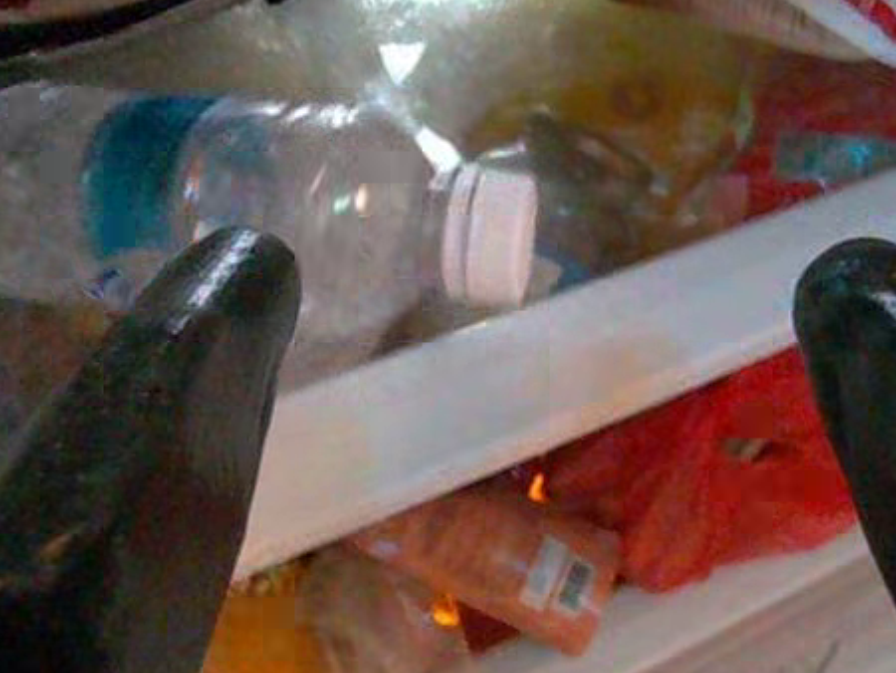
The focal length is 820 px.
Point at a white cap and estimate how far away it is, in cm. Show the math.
Position in the image: (488, 237)
Edges: (481, 306), (496, 169)
Size in the image = √((496 - 481)² + (306 - 169)²) = 138 px
Physical size ≈ 2.9 cm
Distance from the camera = focal length × physical size / size in the image = 820 × 2.9 / 138 = 17.2 cm
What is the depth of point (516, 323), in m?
0.18
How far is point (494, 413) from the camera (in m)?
0.17
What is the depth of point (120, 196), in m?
0.17
